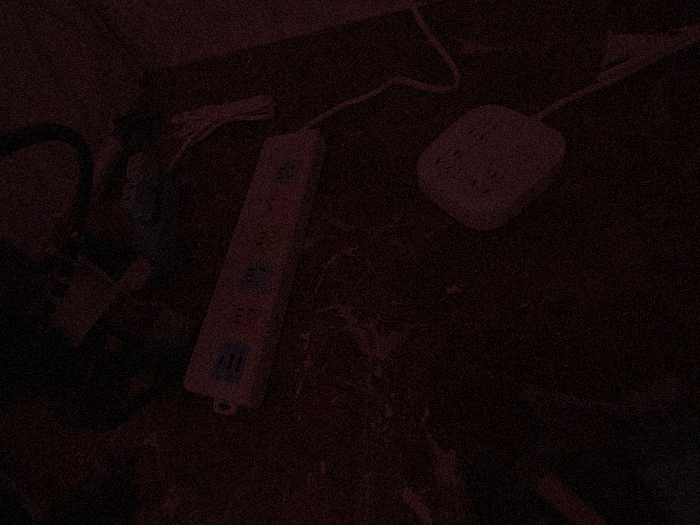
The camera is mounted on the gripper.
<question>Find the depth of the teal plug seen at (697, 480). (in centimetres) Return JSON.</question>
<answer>{"answer_cm": 20.8}</answer>
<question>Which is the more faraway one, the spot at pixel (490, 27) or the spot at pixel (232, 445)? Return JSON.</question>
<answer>{"answer": "spot at pixel (490, 27)"}</answer>
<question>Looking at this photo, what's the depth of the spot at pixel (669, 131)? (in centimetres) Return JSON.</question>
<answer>{"answer_cm": 32.8}</answer>
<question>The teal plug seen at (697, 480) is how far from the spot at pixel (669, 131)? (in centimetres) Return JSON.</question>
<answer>{"answer_cm": 25.0}</answer>
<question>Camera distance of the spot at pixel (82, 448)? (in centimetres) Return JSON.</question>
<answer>{"answer_cm": 34.9}</answer>
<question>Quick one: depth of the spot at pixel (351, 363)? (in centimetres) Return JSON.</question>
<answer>{"answer_cm": 31.1}</answer>
